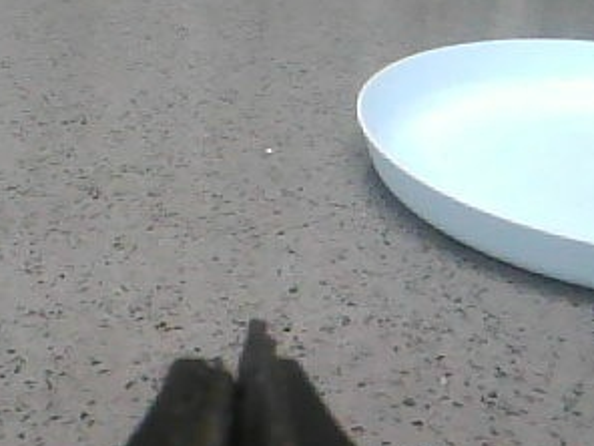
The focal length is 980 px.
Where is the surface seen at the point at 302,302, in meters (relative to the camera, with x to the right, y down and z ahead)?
(0.001, 0.022, 0.272)

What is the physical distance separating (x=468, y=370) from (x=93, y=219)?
0.417 ft

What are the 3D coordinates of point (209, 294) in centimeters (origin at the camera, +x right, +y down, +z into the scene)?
(-2.4, 2.0, 27.2)

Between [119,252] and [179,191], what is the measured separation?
1.73 inches

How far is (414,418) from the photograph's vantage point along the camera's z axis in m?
0.231

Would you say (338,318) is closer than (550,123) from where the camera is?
Yes

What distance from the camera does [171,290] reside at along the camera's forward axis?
27.3 cm

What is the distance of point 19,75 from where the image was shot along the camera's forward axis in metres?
0.418

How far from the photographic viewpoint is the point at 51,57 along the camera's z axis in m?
0.442

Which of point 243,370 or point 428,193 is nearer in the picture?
point 243,370

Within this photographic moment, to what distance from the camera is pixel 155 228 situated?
304 millimetres

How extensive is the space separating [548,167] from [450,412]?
154mm

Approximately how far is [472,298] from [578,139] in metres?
0.134

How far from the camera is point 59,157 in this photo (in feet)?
1.136

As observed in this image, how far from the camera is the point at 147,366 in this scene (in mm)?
241

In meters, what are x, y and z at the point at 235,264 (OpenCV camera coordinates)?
(-0.018, 0.012, 0.287)

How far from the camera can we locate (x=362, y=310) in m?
0.270

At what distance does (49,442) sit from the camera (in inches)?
8.47

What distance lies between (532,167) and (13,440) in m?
0.218

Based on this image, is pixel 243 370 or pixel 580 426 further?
pixel 580 426

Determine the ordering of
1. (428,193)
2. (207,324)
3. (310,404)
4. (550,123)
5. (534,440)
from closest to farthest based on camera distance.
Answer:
(310,404) → (534,440) → (207,324) → (428,193) → (550,123)

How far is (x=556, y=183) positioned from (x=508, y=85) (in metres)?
0.079

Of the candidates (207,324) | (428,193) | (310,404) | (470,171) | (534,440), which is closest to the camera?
(310,404)
